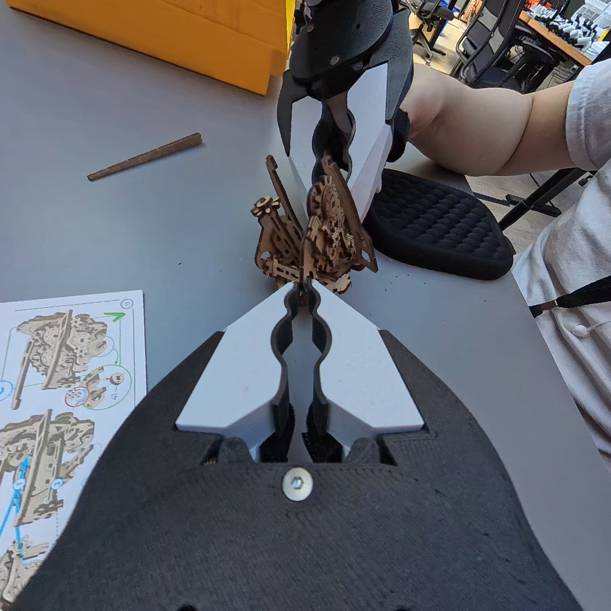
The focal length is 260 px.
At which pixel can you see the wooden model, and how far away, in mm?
(311, 231), 138 mm

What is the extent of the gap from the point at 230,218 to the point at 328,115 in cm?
10.4

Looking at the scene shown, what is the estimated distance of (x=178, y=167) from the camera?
0.734ft

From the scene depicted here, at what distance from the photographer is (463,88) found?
11.19 inches

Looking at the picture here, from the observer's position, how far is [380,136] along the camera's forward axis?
0.152 metres

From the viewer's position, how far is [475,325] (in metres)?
0.235

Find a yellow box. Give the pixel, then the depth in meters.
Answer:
[185,36], 0.274 meters

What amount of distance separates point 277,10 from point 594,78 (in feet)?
1.154

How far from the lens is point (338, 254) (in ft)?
0.516

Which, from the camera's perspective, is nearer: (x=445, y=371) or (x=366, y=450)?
(x=366, y=450)

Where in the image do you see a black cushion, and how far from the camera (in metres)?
(439, 225), 0.264 metres

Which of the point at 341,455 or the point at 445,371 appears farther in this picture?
the point at 445,371

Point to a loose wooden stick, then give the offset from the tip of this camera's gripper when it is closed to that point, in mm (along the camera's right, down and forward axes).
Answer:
(145,157), offset (-132, -109, 60)

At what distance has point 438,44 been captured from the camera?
3.763 meters

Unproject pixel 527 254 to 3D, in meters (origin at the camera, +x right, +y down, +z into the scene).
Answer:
(0.309, -0.071, 0.356)

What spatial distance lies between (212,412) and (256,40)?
0.374m

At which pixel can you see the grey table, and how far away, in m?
(99, 231), 0.174 m

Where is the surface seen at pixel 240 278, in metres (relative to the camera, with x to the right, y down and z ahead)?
(-0.048, -0.020, 0.188)

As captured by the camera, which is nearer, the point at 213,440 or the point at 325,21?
the point at 213,440

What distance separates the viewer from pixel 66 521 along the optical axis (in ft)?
0.348

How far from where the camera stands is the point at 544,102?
1.055 feet

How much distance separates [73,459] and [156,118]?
28.4 cm
